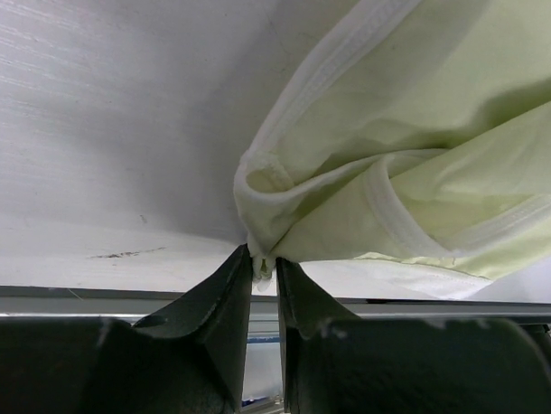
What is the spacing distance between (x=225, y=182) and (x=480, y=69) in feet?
0.255

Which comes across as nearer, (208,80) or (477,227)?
(208,80)

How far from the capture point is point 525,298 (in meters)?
0.340

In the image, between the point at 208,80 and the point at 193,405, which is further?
the point at 208,80

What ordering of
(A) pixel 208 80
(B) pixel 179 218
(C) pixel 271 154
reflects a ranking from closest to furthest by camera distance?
(A) pixel 208 80 → (C) pixel 271 154 → (B) pixel 179 218

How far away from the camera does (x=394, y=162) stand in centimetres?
11.4

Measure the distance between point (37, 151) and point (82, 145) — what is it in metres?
0.011

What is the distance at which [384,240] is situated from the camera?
131mm

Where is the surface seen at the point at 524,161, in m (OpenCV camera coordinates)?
(0.076, -0.014, 0.107)

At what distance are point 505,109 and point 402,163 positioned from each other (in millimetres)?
32

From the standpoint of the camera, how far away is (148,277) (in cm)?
16.5

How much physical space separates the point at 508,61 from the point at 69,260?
0.162m

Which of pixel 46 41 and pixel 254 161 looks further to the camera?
pixel 254 161

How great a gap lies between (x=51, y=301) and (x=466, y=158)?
7.43 inches

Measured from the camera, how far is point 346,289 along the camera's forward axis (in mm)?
224

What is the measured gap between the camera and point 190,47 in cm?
7.4

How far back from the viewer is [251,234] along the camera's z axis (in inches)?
5.44

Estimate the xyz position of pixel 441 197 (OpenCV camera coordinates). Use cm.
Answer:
(5.9, -0.3, 12.6)

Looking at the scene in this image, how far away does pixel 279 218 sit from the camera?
133 millimetres

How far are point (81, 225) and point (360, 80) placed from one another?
101 mm

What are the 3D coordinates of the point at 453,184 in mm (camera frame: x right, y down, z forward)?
(60, -7, 119)

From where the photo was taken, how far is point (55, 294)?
0.548ft

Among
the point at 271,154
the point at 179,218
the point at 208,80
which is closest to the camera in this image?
the point at 208,80
